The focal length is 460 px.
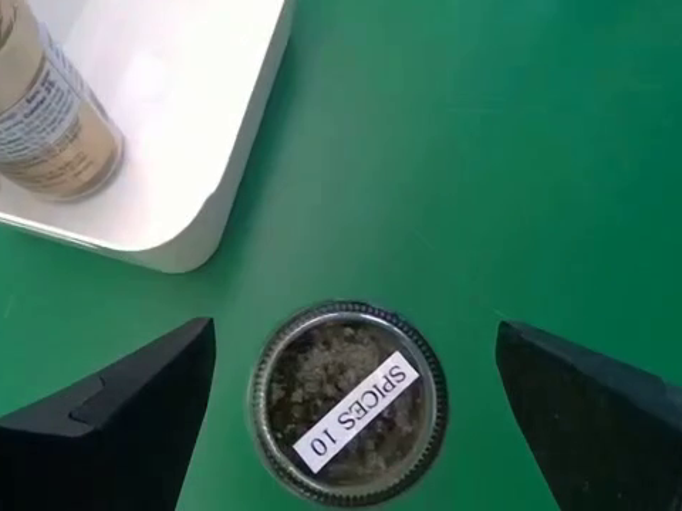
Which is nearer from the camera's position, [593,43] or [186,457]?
[186,457]

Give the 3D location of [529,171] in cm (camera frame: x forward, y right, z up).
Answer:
(27.7, 10.9, 4.9)

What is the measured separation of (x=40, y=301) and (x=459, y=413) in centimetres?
22.3

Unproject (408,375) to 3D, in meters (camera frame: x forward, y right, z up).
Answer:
(0.131, 0.019, -0.034)

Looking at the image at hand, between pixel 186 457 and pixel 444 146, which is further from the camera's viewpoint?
pixel 444 146

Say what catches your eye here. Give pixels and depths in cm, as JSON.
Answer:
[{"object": "spice jar", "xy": [350, 405], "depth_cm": 12.8}]

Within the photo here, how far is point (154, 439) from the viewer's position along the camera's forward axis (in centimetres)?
7.2

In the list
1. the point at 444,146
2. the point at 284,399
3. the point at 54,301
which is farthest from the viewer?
the point at 444,146

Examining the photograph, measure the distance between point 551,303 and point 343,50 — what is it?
0.623ft

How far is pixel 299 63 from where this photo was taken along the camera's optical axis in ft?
0.903

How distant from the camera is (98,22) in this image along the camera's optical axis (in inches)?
10.38

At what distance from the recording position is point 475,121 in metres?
0.280

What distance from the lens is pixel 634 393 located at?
2.82 inches

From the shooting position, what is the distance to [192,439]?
0.296 ft

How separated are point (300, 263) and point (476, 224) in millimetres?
101

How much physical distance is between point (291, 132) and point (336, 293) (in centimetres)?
9.6

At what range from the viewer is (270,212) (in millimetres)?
251

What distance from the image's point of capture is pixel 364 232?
10.05 inches
